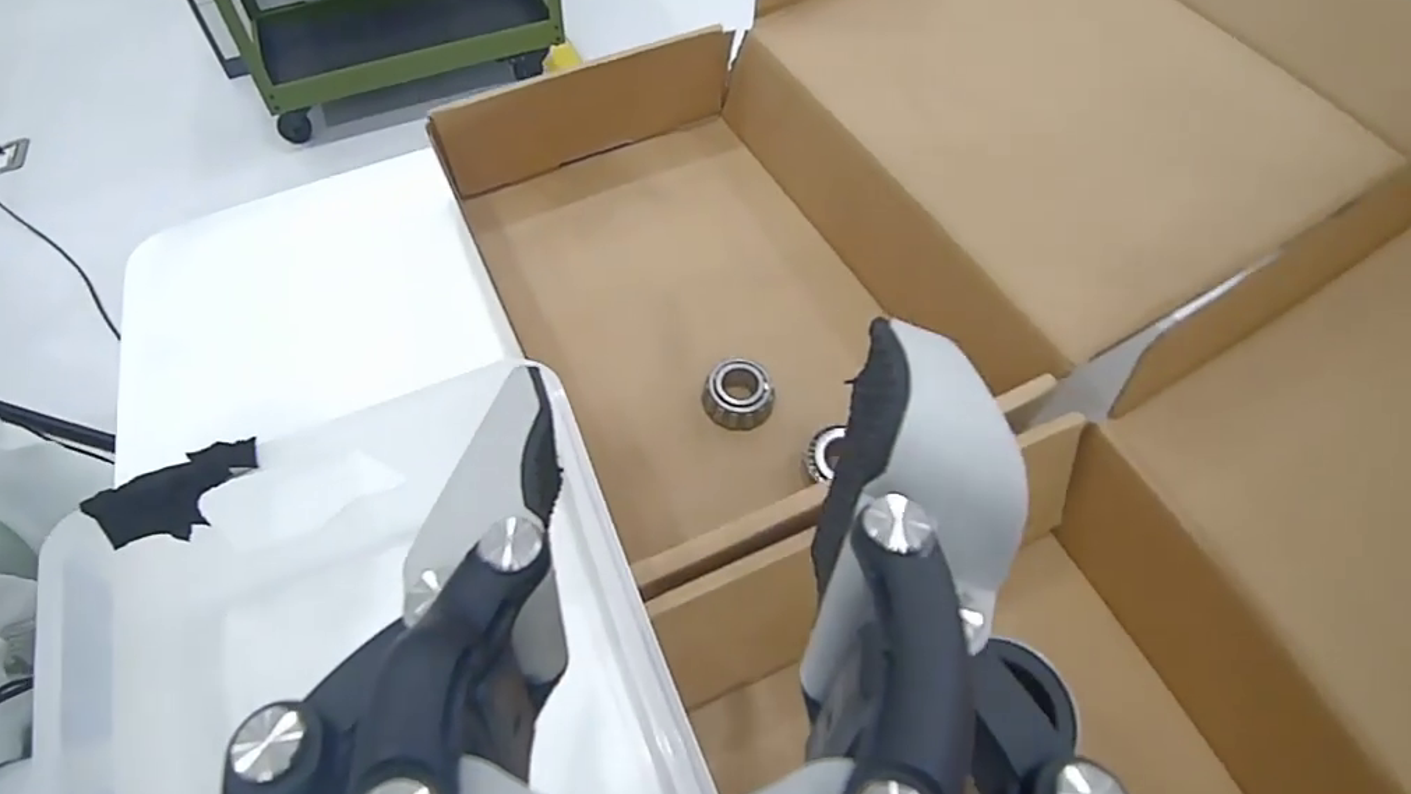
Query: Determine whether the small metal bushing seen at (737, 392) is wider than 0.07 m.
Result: nope
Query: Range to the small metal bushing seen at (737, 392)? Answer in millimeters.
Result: 362 mm
